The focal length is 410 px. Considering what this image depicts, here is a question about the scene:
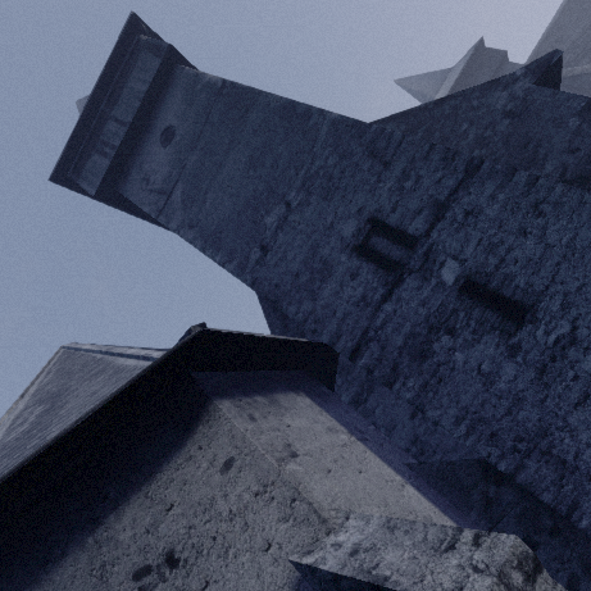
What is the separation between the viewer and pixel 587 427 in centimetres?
468

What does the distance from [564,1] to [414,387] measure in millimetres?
27272

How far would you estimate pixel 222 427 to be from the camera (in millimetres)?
4289

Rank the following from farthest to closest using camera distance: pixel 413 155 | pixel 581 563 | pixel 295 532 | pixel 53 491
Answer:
pixel 413 155
pixel 581 563
pixel 53 491
pixel 295 532

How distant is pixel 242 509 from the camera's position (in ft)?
12.4

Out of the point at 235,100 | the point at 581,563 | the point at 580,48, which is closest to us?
the point at 581,563

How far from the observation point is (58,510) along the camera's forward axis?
3841mm

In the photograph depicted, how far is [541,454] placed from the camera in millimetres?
4851

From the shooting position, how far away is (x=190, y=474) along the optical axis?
3.99 metres

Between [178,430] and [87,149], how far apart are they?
339 inches

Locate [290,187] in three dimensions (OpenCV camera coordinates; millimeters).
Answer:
(-103, -1900, 7166)

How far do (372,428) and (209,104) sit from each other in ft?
23.3

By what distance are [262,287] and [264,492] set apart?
385 cm

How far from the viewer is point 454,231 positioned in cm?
569

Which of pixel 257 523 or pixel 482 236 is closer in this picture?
pixel 257 523

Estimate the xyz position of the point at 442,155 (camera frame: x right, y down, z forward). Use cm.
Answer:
(210, -201, 593)

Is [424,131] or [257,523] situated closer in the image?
[257,523]

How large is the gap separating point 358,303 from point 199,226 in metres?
3.76

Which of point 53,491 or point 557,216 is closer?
point 53,491

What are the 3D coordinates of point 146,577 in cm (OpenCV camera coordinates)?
(-126, 237, 346)

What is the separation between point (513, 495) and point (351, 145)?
17.9ft

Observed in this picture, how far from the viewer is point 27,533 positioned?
12.2 ft

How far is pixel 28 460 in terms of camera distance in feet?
11.4
